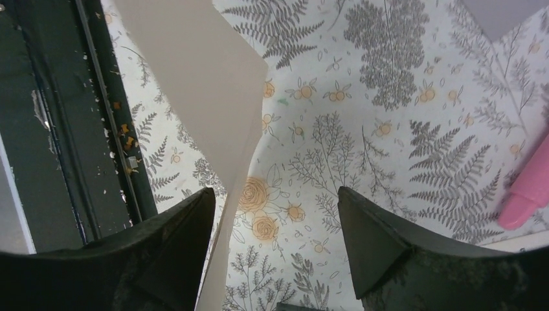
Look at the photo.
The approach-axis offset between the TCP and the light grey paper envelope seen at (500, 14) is 22.2cm.
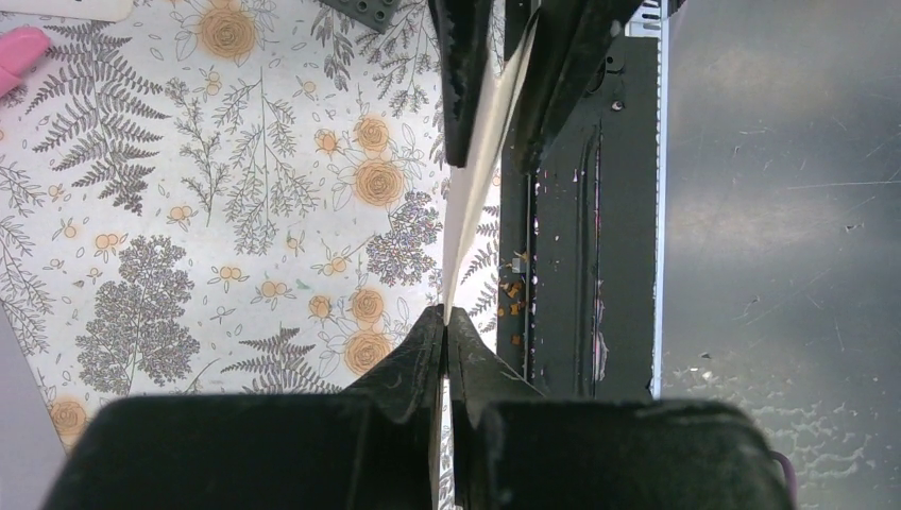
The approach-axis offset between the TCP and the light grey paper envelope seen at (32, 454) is 2.9cm.
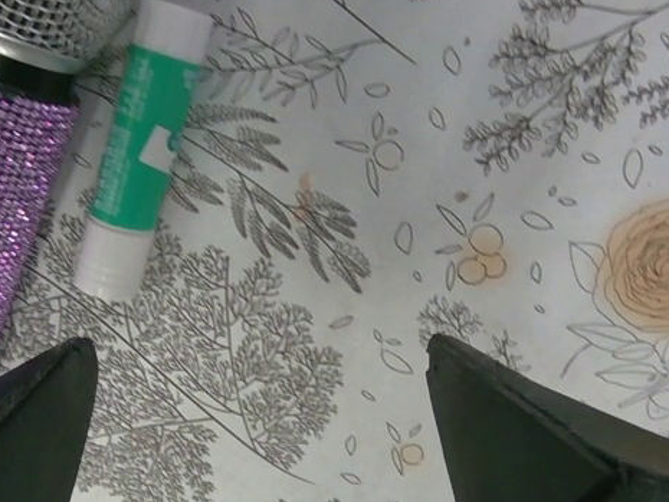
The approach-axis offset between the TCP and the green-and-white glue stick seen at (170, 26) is 6.6cm.
